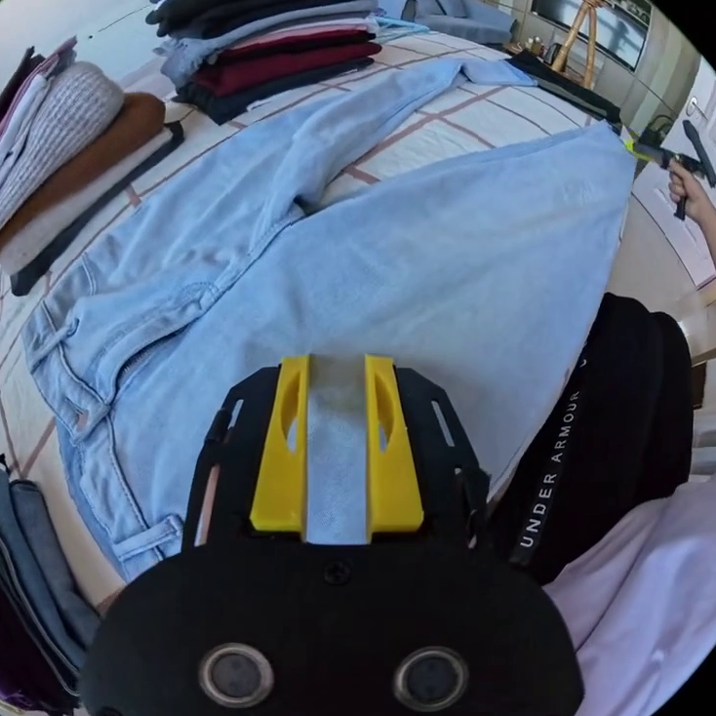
Along the viewing direction, how far away is the spot at 522,528 (centimetres)? Answer in JSON. Answer: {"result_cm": 27.8}
Give an estimate of the distance between the spot at 228,457 and the spot at 522,528. Report lengths in centimetres. Answer in JSON. Answer: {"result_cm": 37.6}
Depth estimate for the spot at 171,497, please. Report lengths in centimetres. Answer in JSON. Answer: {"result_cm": 15.4}
camera to the spot at 238,270 distance pls
Report lengths in centimetres. Answer in JSON. Answer: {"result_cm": 20.3}
farther from camera: the spot at 228,457 or the spot at 112,543? Answer in JSON. Answer: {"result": "spot at 112,543"}
Based on this photo, what's the distance between the spot at 131,570 and the spot at 112,543 (centimetres)? Answer in JSON. Answer: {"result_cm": 2.8}
What is the distance between the camera and the spot at 187,270 (centimetres)? Answer in JSON. Answer: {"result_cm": 19.9}
